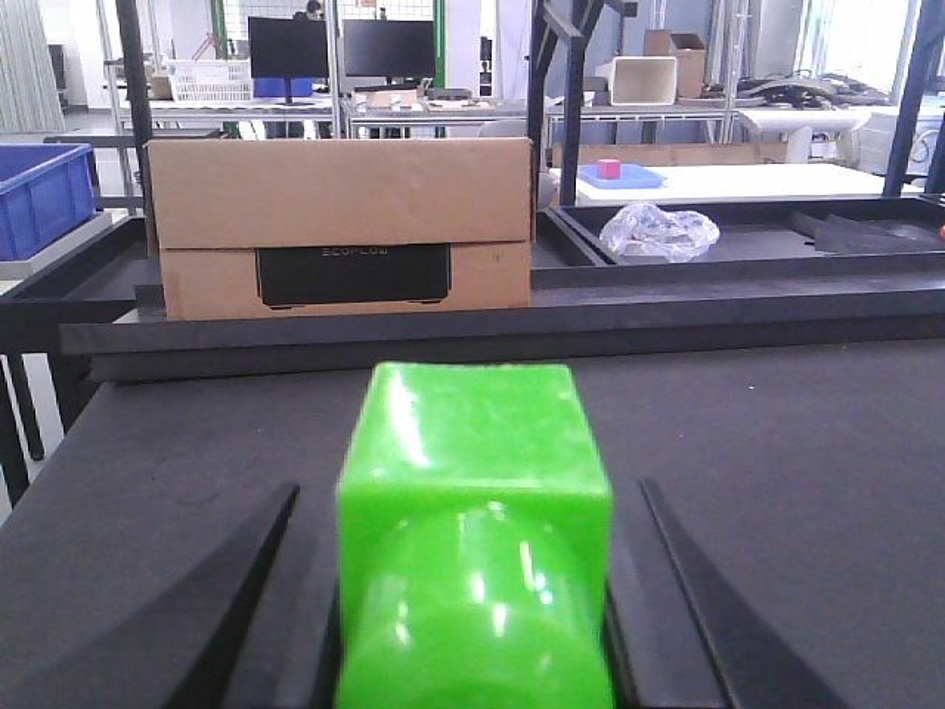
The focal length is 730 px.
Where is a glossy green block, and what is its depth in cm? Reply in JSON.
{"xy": [473, 443], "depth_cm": 9.5}
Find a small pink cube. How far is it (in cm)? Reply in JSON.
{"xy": [609, 173], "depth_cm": 219.0}
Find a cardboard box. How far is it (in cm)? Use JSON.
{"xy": [338, 220], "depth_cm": 86.6}
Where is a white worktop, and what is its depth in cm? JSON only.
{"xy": [768, 179], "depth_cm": 221.7}
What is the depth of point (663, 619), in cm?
8.1
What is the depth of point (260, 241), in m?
0.859
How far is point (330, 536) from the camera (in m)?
0.096
